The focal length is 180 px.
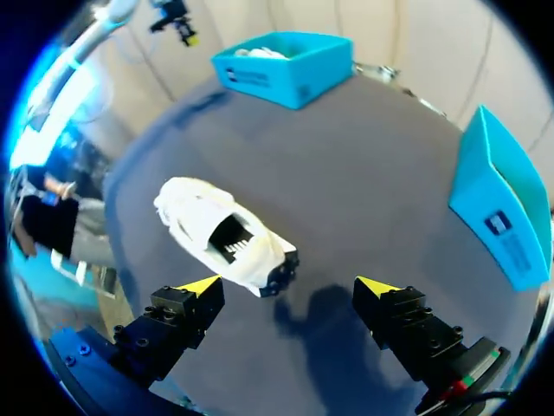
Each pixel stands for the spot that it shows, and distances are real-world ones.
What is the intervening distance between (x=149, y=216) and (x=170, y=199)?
20.9cm

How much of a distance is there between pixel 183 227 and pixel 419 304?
25.8 cm

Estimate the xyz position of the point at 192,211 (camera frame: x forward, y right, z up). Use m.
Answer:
(0.220, -0.129, 0.003)

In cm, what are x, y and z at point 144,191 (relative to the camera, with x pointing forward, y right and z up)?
(39.1, -40.6, 6.0)

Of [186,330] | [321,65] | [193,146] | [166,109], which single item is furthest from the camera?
[166,109]

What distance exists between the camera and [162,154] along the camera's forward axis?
43.5 cm

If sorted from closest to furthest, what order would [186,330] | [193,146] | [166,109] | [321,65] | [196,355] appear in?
[186,330]
[196,355]
[321,65]
[193,146]
[166,109]

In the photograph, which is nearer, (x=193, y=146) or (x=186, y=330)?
(x=186, y=330)

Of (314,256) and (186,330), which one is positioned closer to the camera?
(186,330)

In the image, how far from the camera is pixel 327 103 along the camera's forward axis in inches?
15.88

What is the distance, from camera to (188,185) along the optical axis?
247mm

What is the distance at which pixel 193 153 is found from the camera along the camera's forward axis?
40.3 centimetres

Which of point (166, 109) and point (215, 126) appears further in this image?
point (166, 109)

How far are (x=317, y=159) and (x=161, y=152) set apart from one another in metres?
0.468

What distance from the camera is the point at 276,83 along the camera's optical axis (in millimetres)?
357

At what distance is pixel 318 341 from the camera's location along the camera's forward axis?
0.217 metres

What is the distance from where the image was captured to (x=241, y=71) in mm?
388

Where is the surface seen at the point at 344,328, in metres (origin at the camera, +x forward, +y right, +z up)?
(0.220, 0.081, -0.168)

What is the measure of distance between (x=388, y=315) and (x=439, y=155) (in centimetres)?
43.0

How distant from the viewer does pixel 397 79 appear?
1.459m

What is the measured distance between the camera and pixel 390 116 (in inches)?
14.30

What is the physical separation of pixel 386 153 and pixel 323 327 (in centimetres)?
33.9

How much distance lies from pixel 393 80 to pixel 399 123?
2087mm
